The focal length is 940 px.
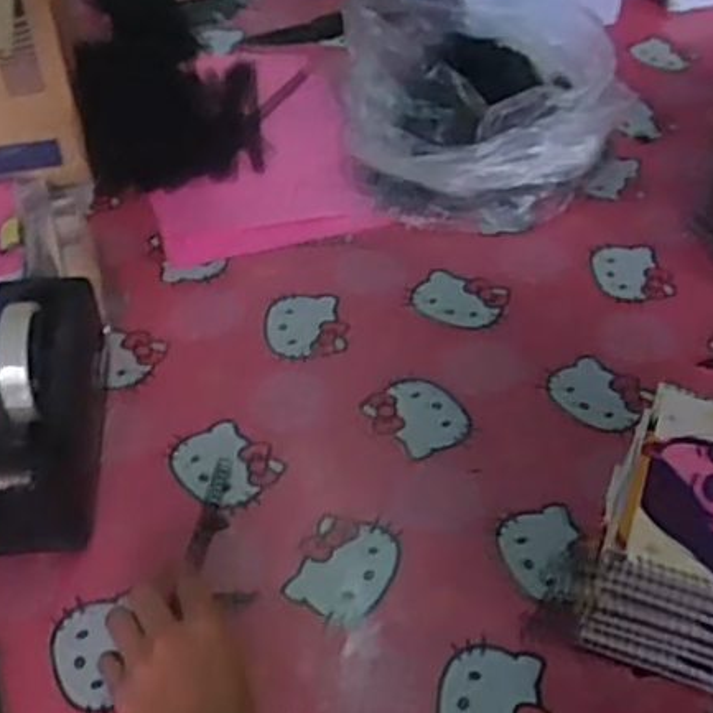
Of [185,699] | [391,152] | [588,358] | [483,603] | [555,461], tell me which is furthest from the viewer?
[391,152]

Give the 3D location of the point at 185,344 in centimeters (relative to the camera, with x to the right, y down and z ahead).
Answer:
(-15.5, -1.1, 84.9)

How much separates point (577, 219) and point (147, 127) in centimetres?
46.7

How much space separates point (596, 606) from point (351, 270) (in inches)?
17.30

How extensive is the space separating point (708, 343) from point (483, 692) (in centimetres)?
41.9

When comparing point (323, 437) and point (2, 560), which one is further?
point (323, 437)

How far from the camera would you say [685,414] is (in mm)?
642

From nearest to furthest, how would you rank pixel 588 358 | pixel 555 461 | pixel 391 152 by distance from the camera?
pixel 555 461, pixel 588 358, pixel 391 152

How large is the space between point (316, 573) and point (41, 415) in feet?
0.77

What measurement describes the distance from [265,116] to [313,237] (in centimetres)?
23.1

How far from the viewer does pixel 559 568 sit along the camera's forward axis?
0.69 metres

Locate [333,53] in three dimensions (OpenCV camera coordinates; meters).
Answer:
(-0.031, -0.399, 1.237)

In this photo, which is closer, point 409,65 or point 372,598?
point 372,598

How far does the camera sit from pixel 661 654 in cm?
61.3

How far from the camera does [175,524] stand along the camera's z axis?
729mm

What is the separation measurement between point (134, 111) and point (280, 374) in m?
0.37

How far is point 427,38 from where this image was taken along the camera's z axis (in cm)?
106.6

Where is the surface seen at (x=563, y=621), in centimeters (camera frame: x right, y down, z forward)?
(14.5, 18.6, 66.7)

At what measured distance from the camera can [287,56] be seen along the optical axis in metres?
1.24

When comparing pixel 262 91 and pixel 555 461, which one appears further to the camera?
pixel 262 91

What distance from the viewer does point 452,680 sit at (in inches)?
25.10

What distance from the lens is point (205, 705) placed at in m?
0.57

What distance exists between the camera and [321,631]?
2.156 ft
